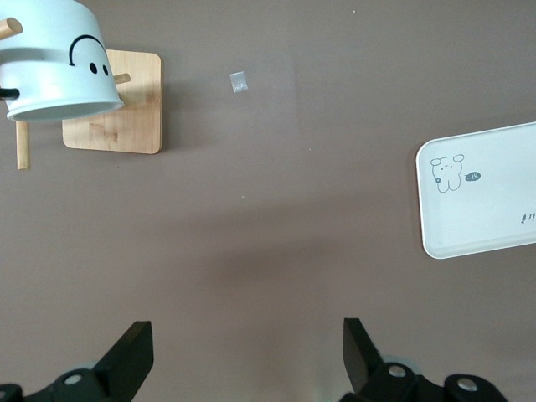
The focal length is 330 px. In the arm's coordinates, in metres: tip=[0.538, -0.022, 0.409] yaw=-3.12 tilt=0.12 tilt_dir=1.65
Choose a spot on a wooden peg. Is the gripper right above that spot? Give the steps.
Wooden peg: pixel (23, 127)
Where the gripper would land: (262, 190)
Error right in the picture ≈ -0.230 m
Error up in the picture ≈ 0.108 m
Picture right, in the arm's axes = (cos(yaw), sin(yaw)) = (cos(-3.12), sin(-3.12)) = (-1.000, -0.022)
Picture up, in the arm's axes = (-sin(yaw), cos(yaw)) = (0.022, -1.000)
Move = error right × picture right + error up × picture up = -0.230 × (-1.000, -0.022) + 0.108 × (0.022, -1.000) = (0.232, -0.103) m
Target = tip + move = (0.538, -0.022) + (0.232, -0.103) = (0.770, -0.125) m
Distance to move = √(0.232² + (-0.103)²) = 0.254 m
Lined up (within 0.02 m)? 0.254 ≥ 0.02, so no
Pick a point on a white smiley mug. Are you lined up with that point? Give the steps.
White smiley mug: pixel (56, 64)
Where the gripper would land: (262, 190)
Error right in the picture ≈ -0.159 m
Error up in the picture ≈ 0.154 m
Picture right, in the arm's axes = (cos(yaw), sin(yaw)) = (cos(-3.12), sin(-3.12)) = (-1.000, -0.022)
Picture up, in the arm's axes = (-sin(yaw), cos(yaw)) = (0.022, -1.000)
Move = error right × picture right + error up × picture up = -0.159 × (-1.000, -0.022) + 0.154 × (0.022, -1.000) = (0.162, -0.151) m
Target = tip + move = (0.538, -0.022) + (0.162, -0.151) = (0.700, -0.173) m
Distance to move = √(0.162² + (-0.151)²) = 0.221 m
Lined up (within 0.02 m)? 0.221 ≥ 0.02, so no
